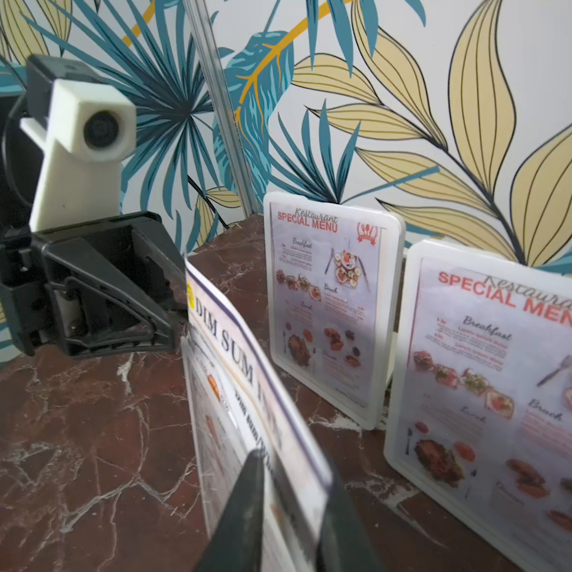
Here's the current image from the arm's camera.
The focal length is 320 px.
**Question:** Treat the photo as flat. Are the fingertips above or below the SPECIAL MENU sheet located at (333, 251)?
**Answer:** below

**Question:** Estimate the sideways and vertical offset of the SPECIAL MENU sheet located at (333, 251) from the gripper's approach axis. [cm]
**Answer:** right by 4.4cm, then down by 2.9cm

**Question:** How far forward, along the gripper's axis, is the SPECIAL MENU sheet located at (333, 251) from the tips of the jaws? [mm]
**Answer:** 234mm

